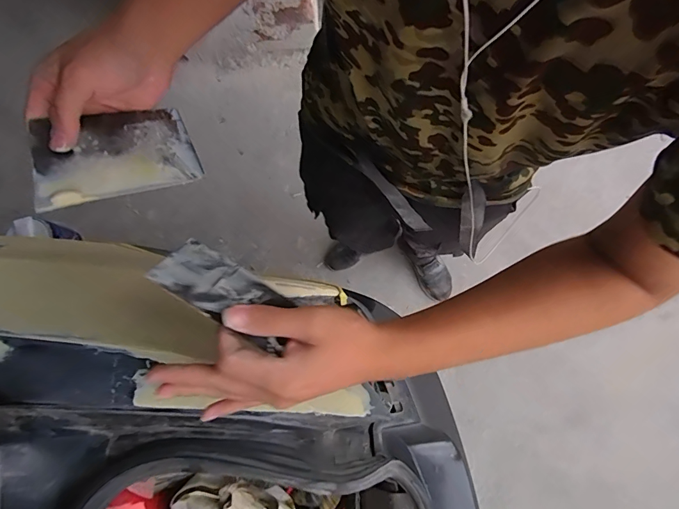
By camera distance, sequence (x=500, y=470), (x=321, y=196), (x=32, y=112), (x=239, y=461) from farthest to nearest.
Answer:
(x=500, y=470), (x=321, y=196), (x=239, y=461), (x=32, y=112)

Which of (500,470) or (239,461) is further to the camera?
(500,470)

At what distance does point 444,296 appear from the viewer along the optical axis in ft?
4.30

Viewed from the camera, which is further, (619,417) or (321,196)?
(619,417)

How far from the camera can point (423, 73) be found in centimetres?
30.8

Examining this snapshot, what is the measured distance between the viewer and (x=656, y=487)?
3.995 feet

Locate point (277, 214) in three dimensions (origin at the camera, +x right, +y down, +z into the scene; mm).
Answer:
(-218, -143, 1436)

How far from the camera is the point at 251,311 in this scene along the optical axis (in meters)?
0.29

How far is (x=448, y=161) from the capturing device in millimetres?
417

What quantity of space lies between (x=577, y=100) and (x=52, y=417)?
51.3 centimetres

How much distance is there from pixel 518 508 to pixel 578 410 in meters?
0.36

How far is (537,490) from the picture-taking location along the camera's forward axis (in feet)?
3.99

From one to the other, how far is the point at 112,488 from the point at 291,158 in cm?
126.0

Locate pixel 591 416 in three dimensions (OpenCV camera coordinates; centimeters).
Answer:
(82.3, 52.9, 127.1)

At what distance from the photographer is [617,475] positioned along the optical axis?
4.058 feet

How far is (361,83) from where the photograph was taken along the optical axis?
39.6 cm

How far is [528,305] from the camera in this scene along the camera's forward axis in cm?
31.5

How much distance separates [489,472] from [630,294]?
1146mm

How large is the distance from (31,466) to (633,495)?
5.168ft

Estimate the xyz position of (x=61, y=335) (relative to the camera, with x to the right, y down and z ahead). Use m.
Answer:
(-0.263, 0.076, 0.391)

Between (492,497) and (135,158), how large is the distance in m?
1.35

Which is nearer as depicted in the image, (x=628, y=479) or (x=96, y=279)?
(x=96, y=279)

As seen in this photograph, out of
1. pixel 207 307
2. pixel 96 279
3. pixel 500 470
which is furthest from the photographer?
pixel 500 470
